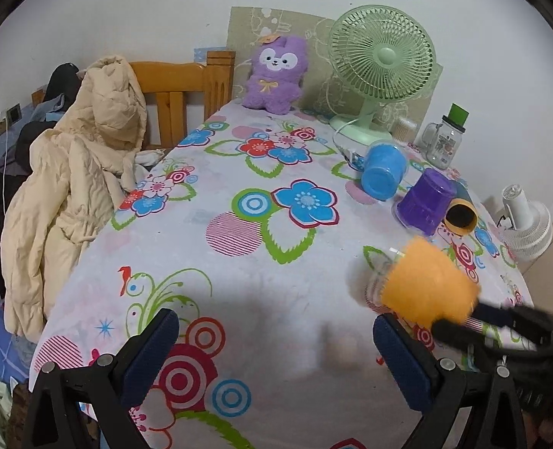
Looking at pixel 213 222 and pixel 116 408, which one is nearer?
pixel 116 408

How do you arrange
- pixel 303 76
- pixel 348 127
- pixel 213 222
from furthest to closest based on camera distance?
pixel 303 76, pixel 348 127, pixel 213 222

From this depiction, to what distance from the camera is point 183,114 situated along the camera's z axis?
620mm

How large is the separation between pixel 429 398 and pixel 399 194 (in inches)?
13.84

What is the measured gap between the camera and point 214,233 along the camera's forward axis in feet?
0.748

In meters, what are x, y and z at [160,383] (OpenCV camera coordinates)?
(-0.081, 0.108, 0.120)

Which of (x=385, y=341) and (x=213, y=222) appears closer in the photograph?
(x=385, y=341)

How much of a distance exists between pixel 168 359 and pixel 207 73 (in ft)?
2.105

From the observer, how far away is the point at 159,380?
4.77 inches

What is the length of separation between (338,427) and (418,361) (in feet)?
0.345

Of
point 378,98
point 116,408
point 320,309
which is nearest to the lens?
point 116,408

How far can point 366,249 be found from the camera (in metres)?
0.246

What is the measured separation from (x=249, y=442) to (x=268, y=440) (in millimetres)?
13

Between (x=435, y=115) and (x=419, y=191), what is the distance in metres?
0.507

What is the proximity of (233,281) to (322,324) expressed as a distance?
3.28 inches

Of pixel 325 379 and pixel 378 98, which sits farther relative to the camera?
pixel 378 98

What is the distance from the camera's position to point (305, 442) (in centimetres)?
10.5

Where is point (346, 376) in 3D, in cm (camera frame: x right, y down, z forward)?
(5.4, 11.4, 14.5)

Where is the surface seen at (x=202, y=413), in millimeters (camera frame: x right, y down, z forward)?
(-49, 123, 111)

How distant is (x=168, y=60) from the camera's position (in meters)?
0.520

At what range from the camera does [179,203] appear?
252 millimetres

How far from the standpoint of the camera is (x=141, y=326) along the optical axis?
0.147 meters

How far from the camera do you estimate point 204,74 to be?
51.9 cm
